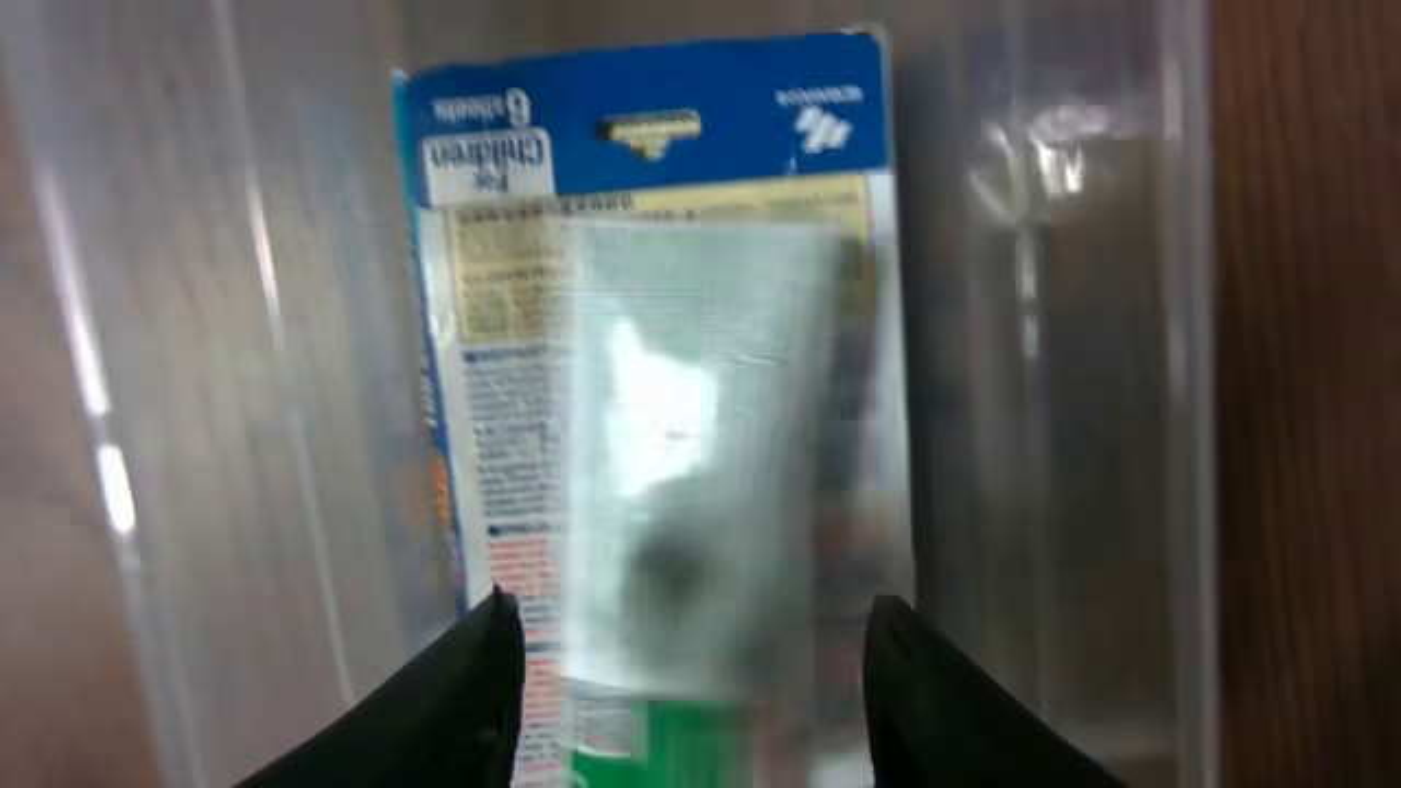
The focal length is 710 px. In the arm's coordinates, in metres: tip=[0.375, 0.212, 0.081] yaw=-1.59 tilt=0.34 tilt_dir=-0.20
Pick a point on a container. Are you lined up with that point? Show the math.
Container: at (202, 108)
Going straight down, the gripper lands at: (672, 491)
Error right in the image: about -0.116 m
Error up in the image: about 0.096 m
Image right, in the arm's axes = (cos(yaw), sin(yaw)) = (cos(-1.59), sin(-1.59)) = (-0.019, -1.000)
Image up, in the arm's axes = (-sin(yaw), cos(yaw)) = (1.000, -0.019)
Move = error right * image right + error up * image up = -0.116 * (-0.019, -1.000) + 0.096 * (1.000, -0.019) = (0.098, 0.114) m
Goal = tip + move = (0.375, 0.212) + (0.098, 0.114) = (0.473, 0.326) m
Length of the move = sqrt(0.098^2 + 0.114^2) = 0.150 m
Lined up (within 0.02 m)? 0.150 >= 0.02, so no
